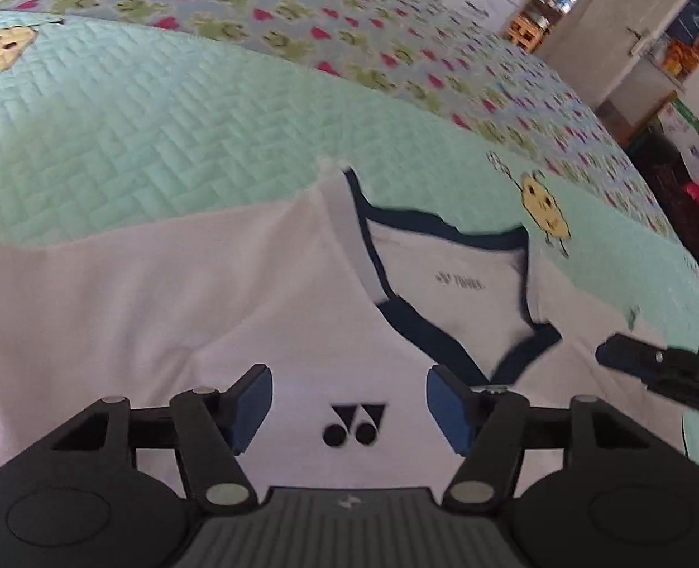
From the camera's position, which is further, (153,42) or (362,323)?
(153,42)

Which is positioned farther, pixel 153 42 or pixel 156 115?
pixel 153 42

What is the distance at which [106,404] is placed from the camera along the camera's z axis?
0.283 feet

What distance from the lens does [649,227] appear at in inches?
25.22

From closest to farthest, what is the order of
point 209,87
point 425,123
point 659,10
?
1. point 209,87
2. point 425,123
3. point 659,10

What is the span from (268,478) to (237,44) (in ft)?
1.20

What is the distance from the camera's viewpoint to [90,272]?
0.16 metres

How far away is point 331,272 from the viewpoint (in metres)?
0.23

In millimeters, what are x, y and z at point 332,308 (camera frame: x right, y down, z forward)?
(-9, 12, 215)

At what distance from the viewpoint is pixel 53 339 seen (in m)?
0.14

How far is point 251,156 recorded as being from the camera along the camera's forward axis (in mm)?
252

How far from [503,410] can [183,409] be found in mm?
76

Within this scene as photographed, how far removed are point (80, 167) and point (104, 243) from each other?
2.26 inches

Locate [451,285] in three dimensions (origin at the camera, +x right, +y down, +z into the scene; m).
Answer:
(0.068, 0.001, 0.267)

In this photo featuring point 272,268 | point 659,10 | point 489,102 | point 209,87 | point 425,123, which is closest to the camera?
point 272,268

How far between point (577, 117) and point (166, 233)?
96.6 centimetres

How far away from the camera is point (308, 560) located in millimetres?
47

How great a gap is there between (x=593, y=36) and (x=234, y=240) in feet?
8.82

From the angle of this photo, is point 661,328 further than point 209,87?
Yes

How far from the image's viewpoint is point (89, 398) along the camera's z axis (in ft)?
0.45

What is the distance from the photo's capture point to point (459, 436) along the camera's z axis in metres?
0.11

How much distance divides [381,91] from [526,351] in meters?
0.30

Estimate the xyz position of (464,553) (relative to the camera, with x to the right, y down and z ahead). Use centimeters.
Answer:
(1.6, 3.8, 4.7)
